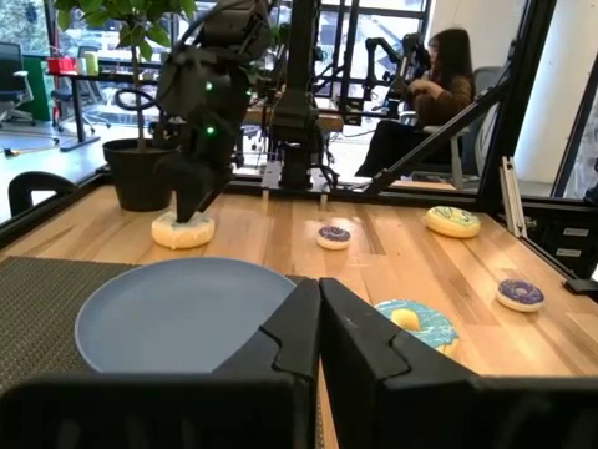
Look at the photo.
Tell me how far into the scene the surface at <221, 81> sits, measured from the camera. That's 45.0 centimeters.
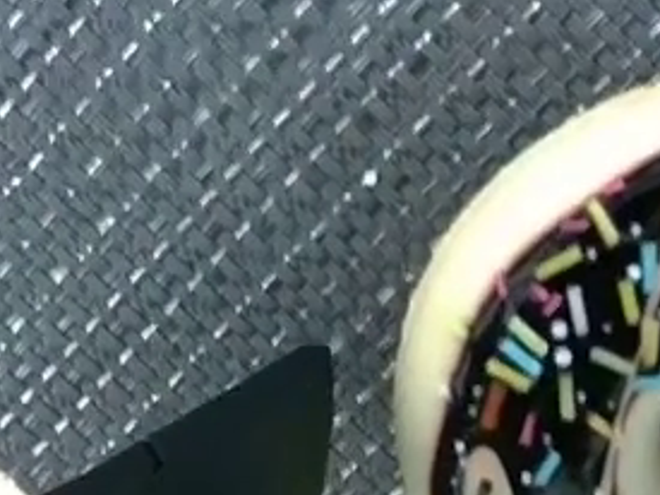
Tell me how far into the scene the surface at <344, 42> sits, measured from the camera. That's 10.7 centimeters.
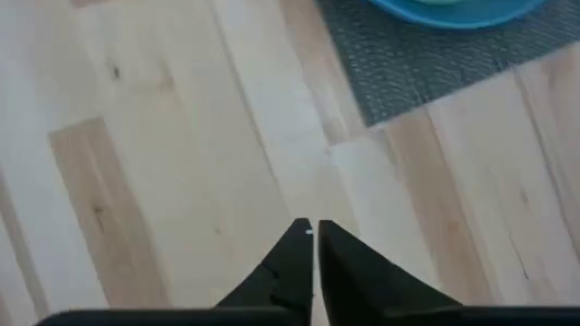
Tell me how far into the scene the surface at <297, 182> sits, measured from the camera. That's 25.1 centimeters.
